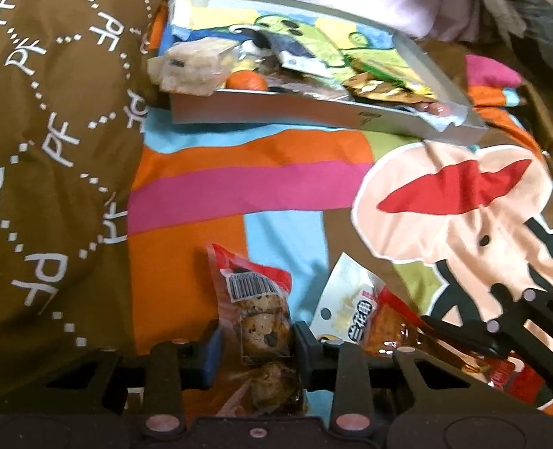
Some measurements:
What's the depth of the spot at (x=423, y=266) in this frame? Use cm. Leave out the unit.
26.1

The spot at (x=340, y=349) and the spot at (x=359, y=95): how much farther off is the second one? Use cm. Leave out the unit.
20.5

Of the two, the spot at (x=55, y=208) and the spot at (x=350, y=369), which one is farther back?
spot at (x=55, y=208)

